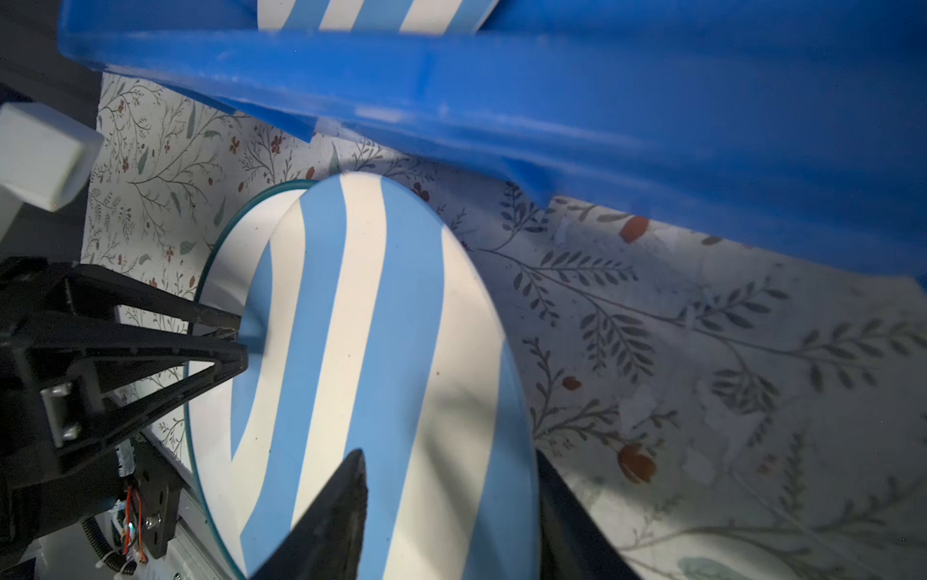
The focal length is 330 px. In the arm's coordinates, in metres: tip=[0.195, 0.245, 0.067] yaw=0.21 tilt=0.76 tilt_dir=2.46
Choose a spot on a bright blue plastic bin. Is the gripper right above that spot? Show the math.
Bright blue plastic bin: pixel (602, 100)
Where the gripper would land: (465, 451)
Error right in the image: about 0.047 m
Error up in the image: about 0.065 m
Image right, in the arm's axes = (cos(yaw), sin(yaw)) = (cos(0.21), sin(0.21)) = (0.978, 0.208)
Image up, in the arm's axes = (-sin(yaw), cos(yaw)) = (-0.208, 0.978)
Move = error right * image right + error up * image up = 0.047 * (0.978, 0.208) + 0.065 * (-0.208, 0.978) = (0.032, 0.073) m
Target = tip + move = (0.195, 0.245) + (0.032, 0.073) = (0.227, 0.318) m
Distance to move = sqrt(0.032^2 + 0.073^2) = 0.080 m
Lined up (within 0.02 m)? 0.080 >= 0.02, so no
